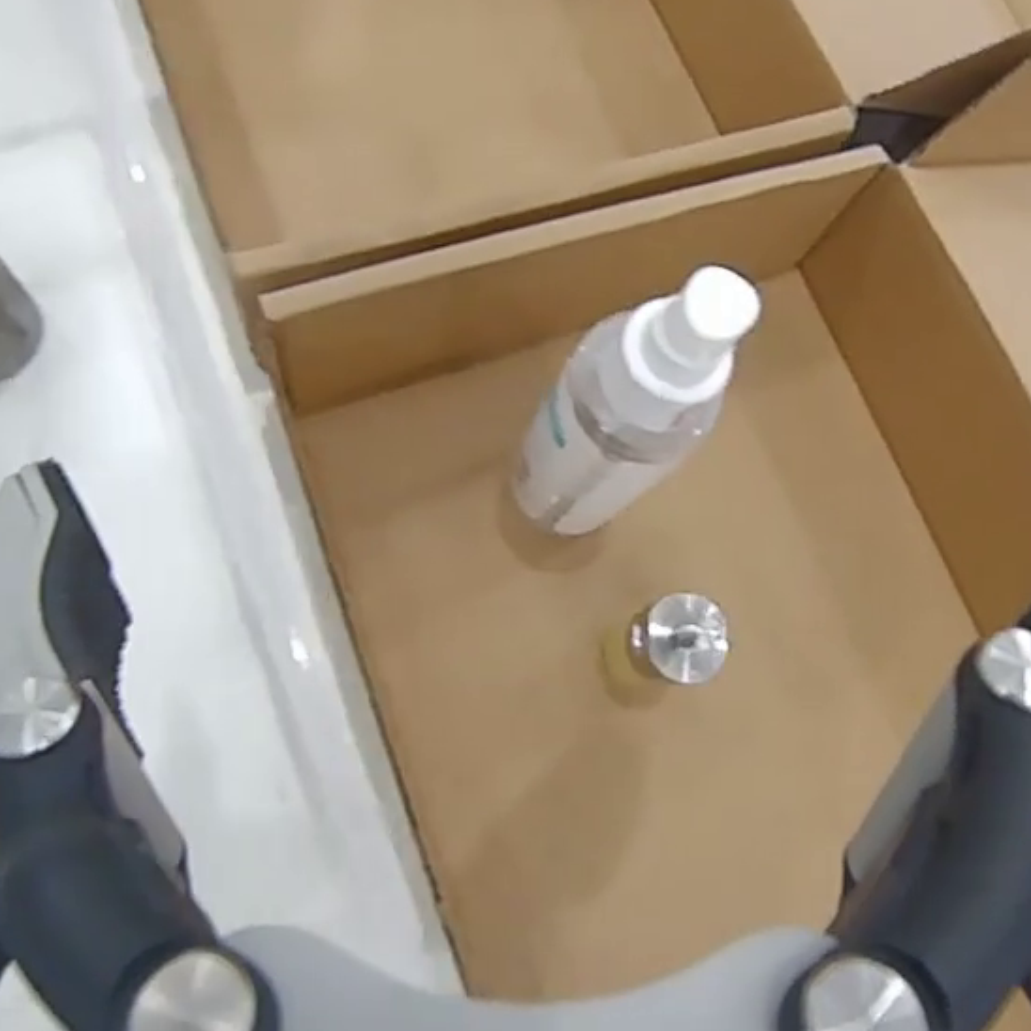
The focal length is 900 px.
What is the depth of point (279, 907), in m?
0.25
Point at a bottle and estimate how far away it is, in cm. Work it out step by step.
Pixel: (629, 397)
Opposite edges: (570, 358), (701, 439)
Size in the image = √((701 - 570)² + (439 - 358)²) = 154 px
Physical size ≈ 3.8 cm
Distance from the camera = focal length × physical size / size in the image = 900 × 3.8 / 154 = 22.2 cm
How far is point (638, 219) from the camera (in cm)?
26.9
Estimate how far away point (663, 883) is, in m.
0.27
